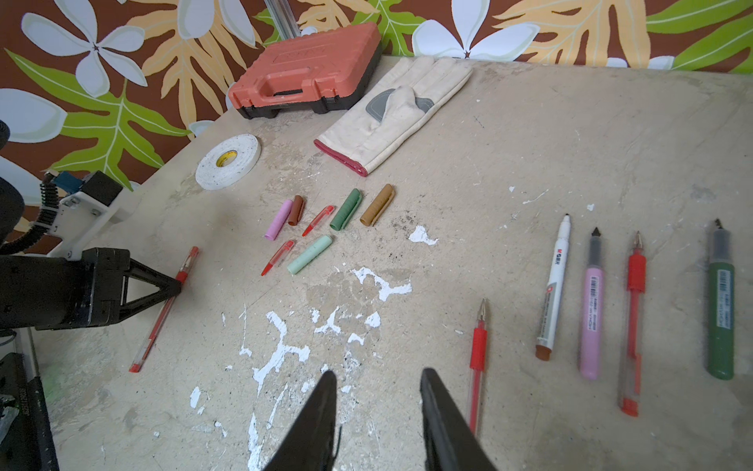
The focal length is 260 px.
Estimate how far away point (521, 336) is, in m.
0.213
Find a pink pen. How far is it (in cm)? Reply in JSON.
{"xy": [591, 310], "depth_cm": 20.0}
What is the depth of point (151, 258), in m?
0.391
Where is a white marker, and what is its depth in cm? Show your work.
Position in the image: (553, 285)
Edges: (541, 360), (568, 214)
Size in pixels = sqrt((568 - 541)^2 + (360 - 214)^2) = 148 px
True size ≈ 12.9 cm
Distance = focal length * true size / size in pixels = 260 * 12.9 / 148 = 22.7 cm
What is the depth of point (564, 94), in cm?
34.4
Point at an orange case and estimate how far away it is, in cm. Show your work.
Position in the image: (306, 69)
Edges: (227, 93), (378, 61)
Size in pixels = sqrt((378 - 227)^2 + (93 - 61)^2) = 154 px
True size ≈ 29.0 cm
Distance = focal length * true size / size in pixels = 260 * 29.0 / 154 = 49.0 cm
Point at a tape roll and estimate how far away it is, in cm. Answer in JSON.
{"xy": [227, 161], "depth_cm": 46.5}
